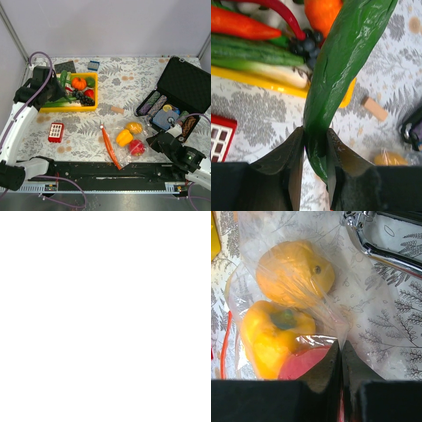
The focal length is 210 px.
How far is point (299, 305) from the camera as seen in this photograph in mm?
186

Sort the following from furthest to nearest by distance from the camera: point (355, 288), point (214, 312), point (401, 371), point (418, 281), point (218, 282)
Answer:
point (214, 312) → point (218, 282) → point (355, 288) → point (401, 371) → point (418, 281)

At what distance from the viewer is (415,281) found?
0.15 metres

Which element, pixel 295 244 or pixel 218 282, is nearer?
pixel 295 244

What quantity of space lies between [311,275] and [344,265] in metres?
0.05

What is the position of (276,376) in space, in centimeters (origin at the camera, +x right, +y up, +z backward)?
(-3.6, -5.5, -19.1)

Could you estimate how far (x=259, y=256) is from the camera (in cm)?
29.8

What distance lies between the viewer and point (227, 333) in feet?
1.38

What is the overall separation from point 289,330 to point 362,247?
96 millimetres

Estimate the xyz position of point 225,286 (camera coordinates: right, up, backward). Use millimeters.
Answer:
(-159, 53, -388)

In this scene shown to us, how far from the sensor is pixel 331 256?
21.1cm

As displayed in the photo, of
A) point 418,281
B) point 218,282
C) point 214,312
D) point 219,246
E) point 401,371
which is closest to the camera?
point 418,281

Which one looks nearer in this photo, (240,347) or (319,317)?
(319,317)

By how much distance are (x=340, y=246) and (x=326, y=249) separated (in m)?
0.02

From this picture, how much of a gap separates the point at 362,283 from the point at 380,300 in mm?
24

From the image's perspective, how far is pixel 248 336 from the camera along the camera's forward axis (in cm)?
20.7

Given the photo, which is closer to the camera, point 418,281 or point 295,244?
point 418,281

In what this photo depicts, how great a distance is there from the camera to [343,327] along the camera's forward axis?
200mm

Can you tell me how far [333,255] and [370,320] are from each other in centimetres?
7.6

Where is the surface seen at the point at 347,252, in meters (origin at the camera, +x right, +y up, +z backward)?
(0.030, 0.061, -0.195)

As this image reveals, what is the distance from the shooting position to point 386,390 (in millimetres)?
31

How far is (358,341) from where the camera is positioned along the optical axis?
200 mm

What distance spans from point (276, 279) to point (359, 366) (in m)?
0.12
